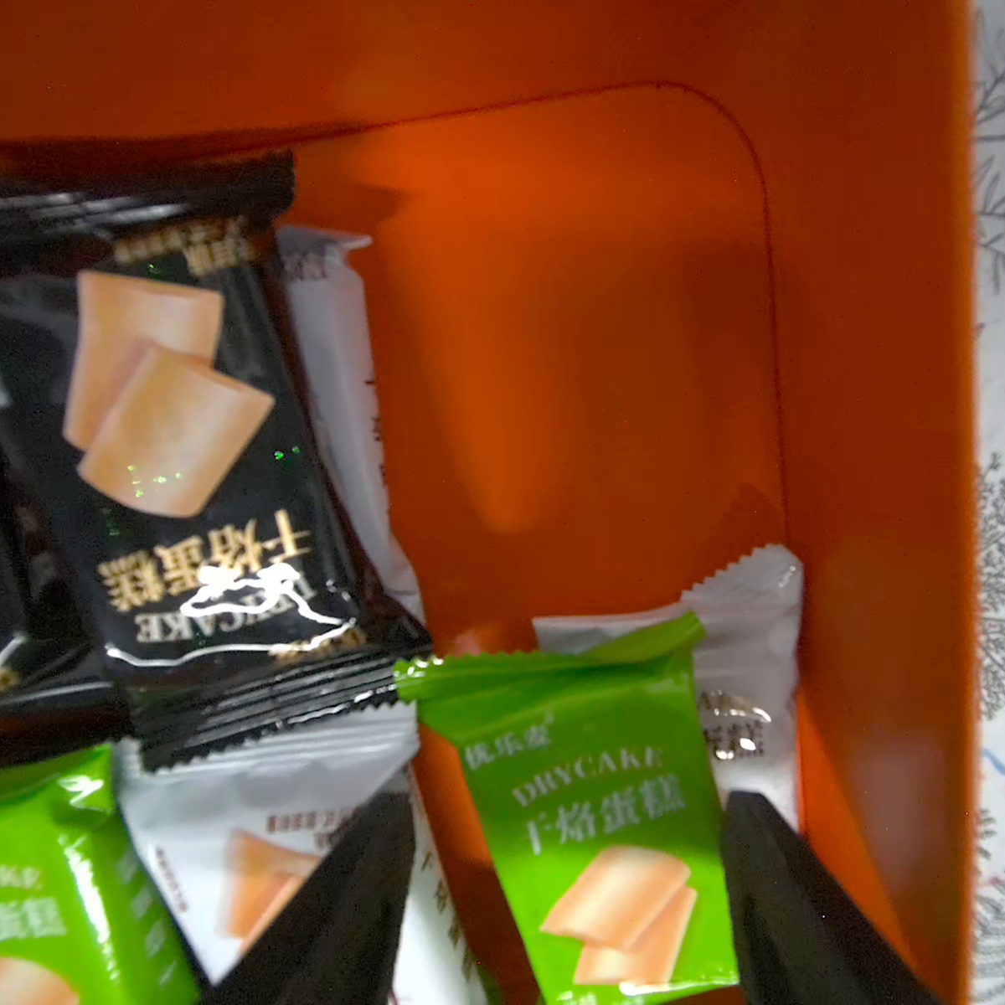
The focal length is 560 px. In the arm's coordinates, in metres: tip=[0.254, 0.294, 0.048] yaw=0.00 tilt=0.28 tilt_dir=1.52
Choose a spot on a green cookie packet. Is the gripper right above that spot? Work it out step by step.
Green cookie packet: pixel (599, 870)
Where the gripper would land: (570, 805)
Error right in the picture ≈ 0.005 m
Error up in the picture ≈ -0.012 m
Picture right, in the arm's axes = (cos(yaw), sin(yaw)) = (cos(0.00), sin(0.00)) = (1.000, 0.000)
Picture up, in the arm's axes = (-sin(yaw), cos(yaw)) = (0.000, 1.000)
Move = error right × picture right + error up × picture up = 0.005 × (1.000, 0.000) + (-0.012) × (0.000, 1.000) = (0.005, -0.012) m
Goal = tip + move = (0.254, 0.294) + (0.005, -0.012) = (0.259, 0.282) m
Length of the move = √(0.005² + (-0.012)²) = 0.013 m
Lined up (within 0.02 m)? 0.013 < 0.02, so yes
